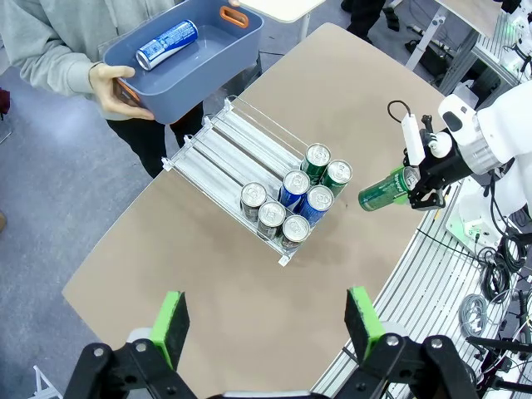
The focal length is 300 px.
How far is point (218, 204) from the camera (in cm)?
69.0
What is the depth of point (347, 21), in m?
2.221
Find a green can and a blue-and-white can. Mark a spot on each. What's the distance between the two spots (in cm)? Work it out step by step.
Green can: at (385, 193), depth ≈ 53.7 cm
Blue-and-white can: at (181, 35), depth ≈ 56.1 cm
Gap across the image ≈ 53.5 cm
Depth gap = 56.1 − 53.7 = 2.4 cm
Distance = √(gap across the image² + depth gap²) = √(53.5² + 2.4²) = 53.6 cm
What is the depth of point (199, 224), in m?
0.674
